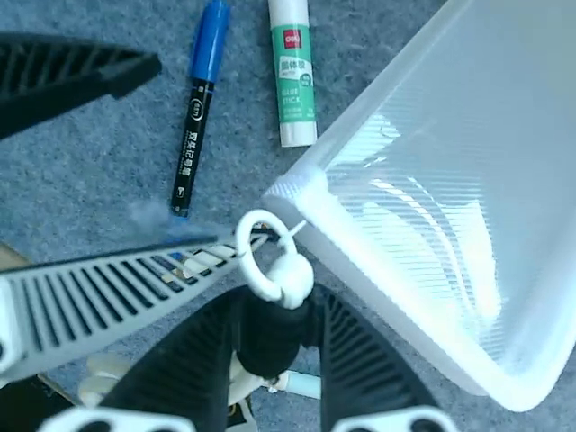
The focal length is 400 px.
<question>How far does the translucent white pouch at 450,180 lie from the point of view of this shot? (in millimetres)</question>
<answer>229 millimetres</answer>
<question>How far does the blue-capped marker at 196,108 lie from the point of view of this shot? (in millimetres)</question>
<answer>215 millimetres</answer>
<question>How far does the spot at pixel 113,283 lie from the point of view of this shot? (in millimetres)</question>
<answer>100 millimetres</answer>
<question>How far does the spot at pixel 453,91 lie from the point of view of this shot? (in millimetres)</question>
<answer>223 millimetres</answer>
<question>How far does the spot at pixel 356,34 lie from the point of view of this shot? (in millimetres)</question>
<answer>219 millimetres</answer>
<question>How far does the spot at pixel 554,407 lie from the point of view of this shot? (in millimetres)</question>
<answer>258 millimetres</answer>
